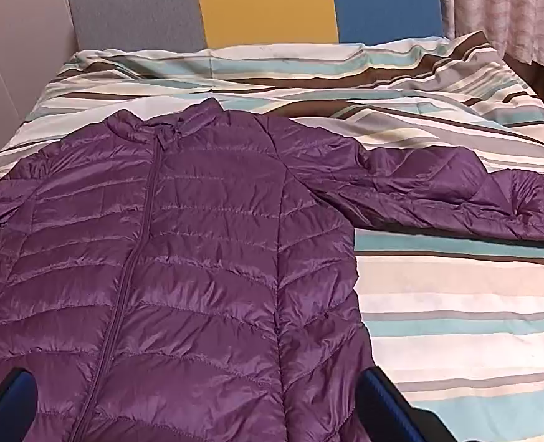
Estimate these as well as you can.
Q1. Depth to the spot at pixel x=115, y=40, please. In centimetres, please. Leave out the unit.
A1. 97.9

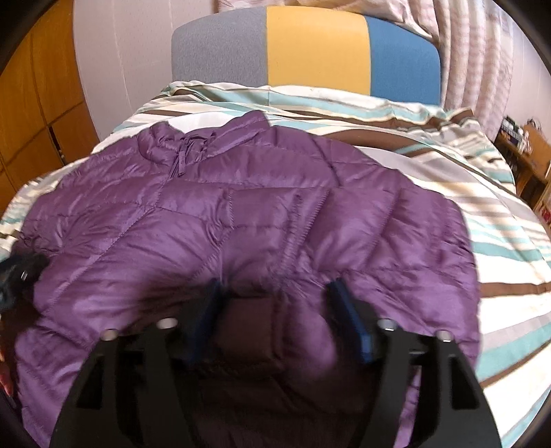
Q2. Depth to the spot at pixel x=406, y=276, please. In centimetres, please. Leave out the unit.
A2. 11.2

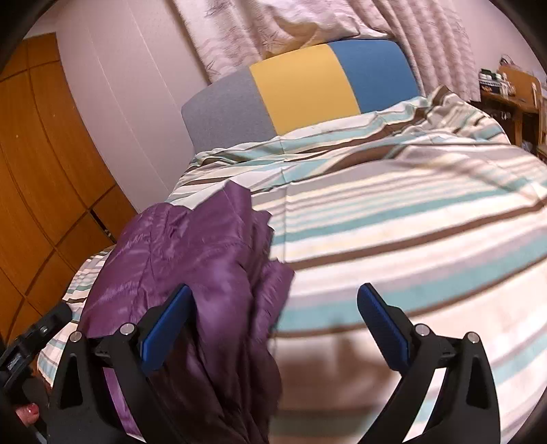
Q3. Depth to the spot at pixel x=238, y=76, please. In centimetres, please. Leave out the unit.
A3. 72.1

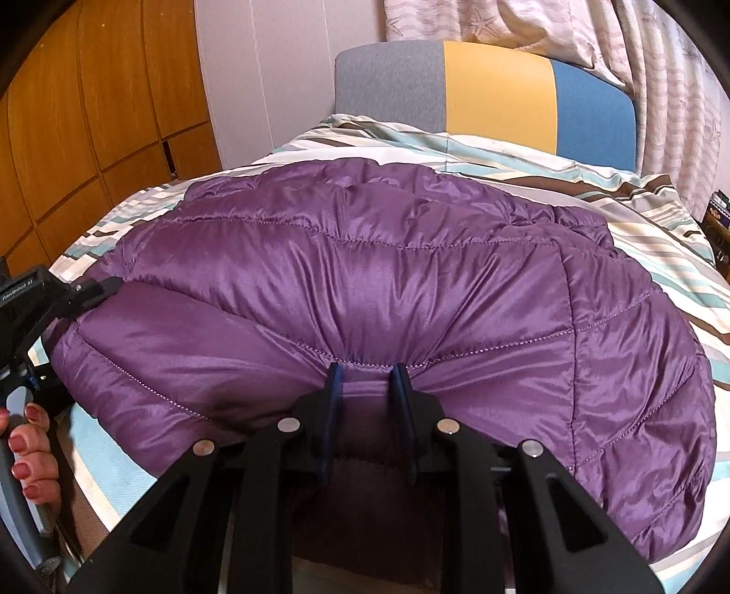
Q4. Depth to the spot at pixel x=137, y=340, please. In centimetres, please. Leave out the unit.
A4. 10.4

